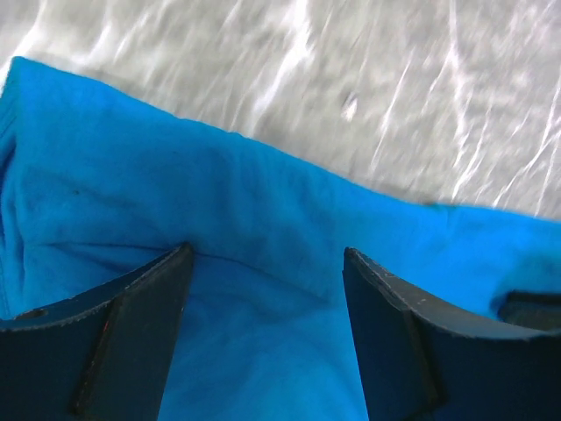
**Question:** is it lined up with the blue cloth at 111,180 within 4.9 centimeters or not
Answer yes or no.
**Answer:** No

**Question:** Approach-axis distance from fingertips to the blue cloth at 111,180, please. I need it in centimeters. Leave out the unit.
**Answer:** 1.4

